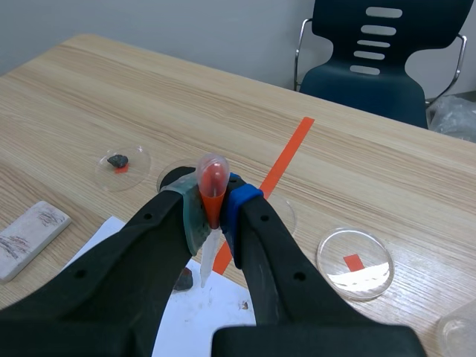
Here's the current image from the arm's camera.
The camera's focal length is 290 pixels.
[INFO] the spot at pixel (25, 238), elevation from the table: 1.7cm.
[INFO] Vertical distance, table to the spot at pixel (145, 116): 0.0cm.
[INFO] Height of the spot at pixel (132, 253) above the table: 28.8cm.
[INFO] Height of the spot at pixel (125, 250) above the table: 29.0cm.
